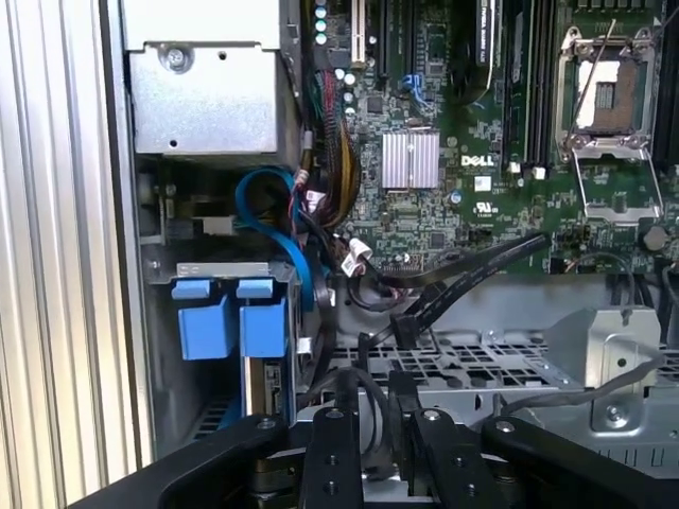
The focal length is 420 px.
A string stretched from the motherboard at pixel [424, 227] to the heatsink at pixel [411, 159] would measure 6cm.
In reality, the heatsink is 4cm wide.
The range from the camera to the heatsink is 32cm.
